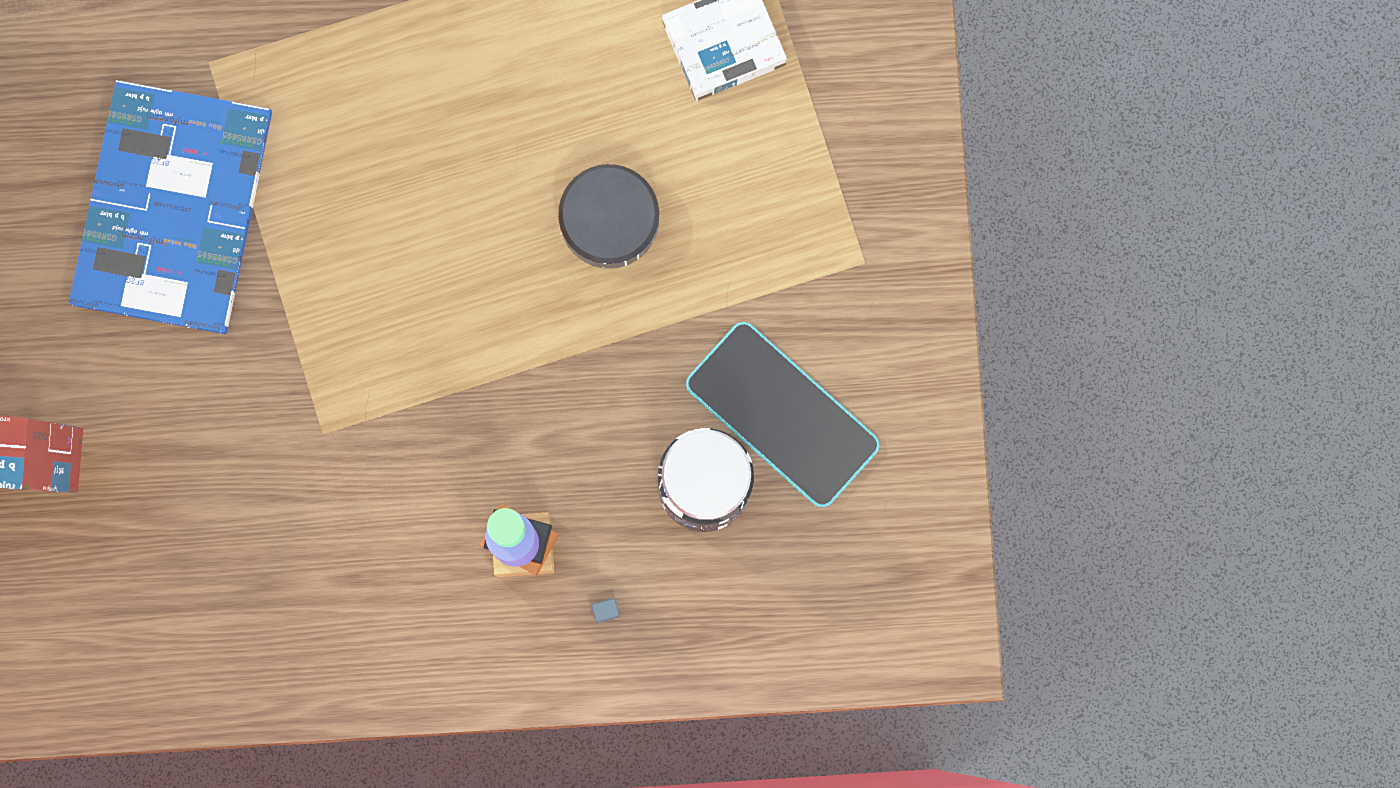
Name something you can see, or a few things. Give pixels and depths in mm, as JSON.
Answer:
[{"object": "book", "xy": [170, 207], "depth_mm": 2491}, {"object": "cylinder", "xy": [506, 527], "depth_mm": 2252}]

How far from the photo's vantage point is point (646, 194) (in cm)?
247.5

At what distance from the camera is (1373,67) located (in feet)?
11.02

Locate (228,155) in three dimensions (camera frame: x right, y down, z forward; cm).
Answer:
(-40.0, -20.2, 249.6)

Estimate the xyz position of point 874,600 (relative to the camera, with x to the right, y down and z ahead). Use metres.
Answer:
(0.147, 0.174, 2.476)

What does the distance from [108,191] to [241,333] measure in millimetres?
164

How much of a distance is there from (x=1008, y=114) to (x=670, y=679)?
110.8cm

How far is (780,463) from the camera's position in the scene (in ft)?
8.13

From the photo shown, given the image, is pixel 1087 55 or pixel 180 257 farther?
pixel 1087 55

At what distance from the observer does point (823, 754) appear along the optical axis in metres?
3.27

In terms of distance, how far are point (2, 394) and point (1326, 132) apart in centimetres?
159.1

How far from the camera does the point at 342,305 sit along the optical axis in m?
2.50

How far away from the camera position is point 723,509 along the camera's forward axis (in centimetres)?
236.0

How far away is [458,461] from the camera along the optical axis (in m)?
2.48

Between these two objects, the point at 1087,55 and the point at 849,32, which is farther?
the point at 1087,55

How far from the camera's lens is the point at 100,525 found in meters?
2.48

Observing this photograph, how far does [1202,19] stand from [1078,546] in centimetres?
62.1

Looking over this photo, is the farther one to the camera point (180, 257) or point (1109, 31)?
point (1109, 31)
